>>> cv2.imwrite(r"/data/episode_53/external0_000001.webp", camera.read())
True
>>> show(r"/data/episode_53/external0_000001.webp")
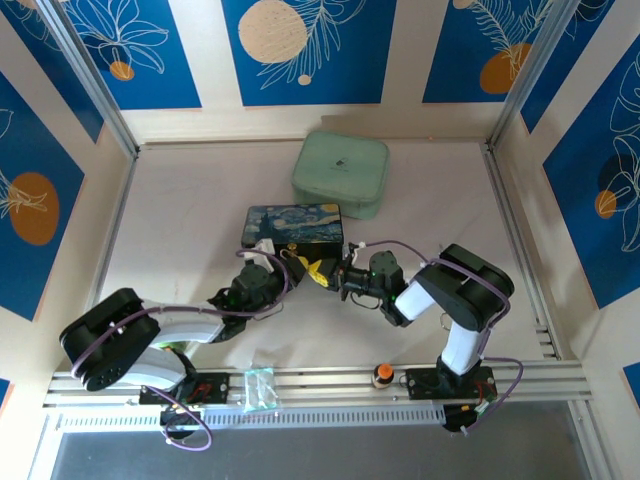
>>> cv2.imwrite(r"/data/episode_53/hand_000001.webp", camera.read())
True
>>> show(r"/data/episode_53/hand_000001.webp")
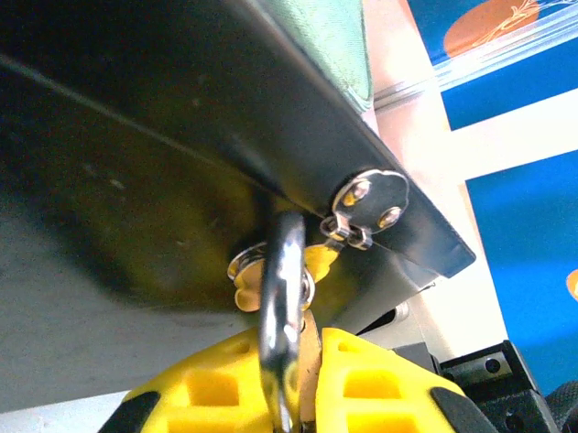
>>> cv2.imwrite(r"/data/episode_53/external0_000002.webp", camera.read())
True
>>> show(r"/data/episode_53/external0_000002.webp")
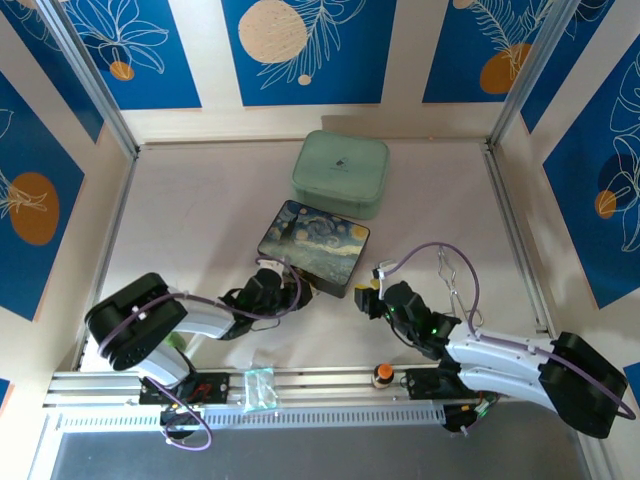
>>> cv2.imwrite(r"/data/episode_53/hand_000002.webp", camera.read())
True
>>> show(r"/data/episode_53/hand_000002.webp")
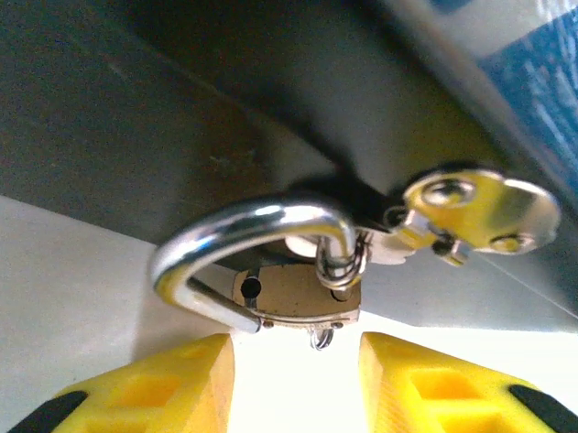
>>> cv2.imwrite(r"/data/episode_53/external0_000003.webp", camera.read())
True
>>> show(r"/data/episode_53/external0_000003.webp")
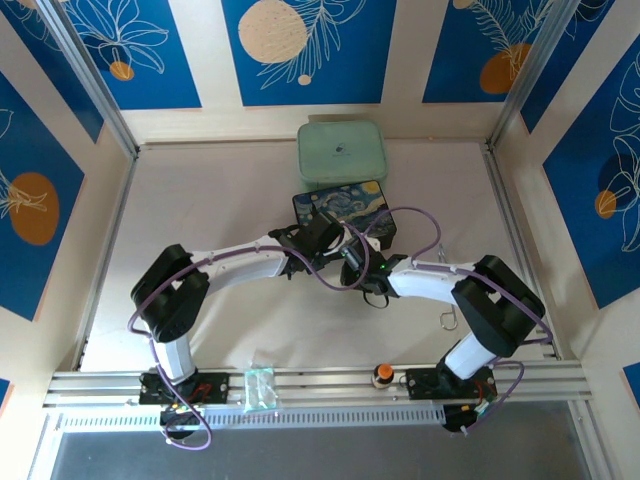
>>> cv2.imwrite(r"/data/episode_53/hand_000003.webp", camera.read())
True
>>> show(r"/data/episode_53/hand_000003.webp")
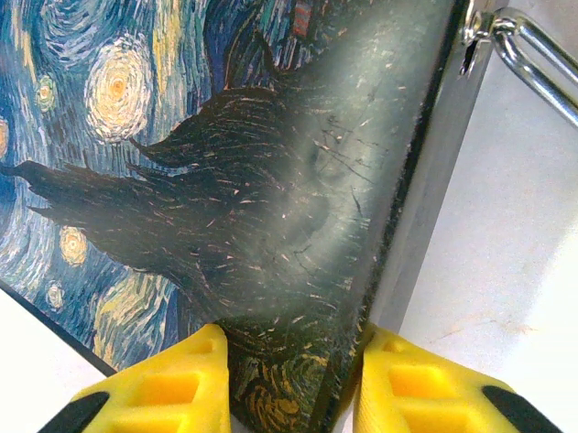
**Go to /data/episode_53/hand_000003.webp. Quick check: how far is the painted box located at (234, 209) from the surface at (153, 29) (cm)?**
It's about 5.8 cm.

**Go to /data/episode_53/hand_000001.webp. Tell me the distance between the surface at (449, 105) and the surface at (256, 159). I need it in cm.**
I'd say 79.4 cm.

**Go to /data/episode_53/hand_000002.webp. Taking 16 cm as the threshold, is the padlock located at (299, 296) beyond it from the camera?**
No

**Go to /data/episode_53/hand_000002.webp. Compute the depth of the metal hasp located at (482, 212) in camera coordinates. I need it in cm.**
About 5.5 cm from the camera.

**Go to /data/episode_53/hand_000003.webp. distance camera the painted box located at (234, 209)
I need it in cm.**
Estimated at 8.7 cm.

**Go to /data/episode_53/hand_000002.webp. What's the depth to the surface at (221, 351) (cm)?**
Roughly 8.1 cm from the viewpoint.

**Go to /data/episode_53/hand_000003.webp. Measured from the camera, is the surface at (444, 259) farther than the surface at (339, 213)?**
Yes

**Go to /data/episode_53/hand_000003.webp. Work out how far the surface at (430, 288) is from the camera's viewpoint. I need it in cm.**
Looks like 14.4 cm.

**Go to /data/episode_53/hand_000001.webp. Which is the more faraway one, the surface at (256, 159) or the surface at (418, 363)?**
Looks like the surface at (418, 363).

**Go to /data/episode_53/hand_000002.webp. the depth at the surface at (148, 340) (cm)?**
The depth is 9.0 cm.

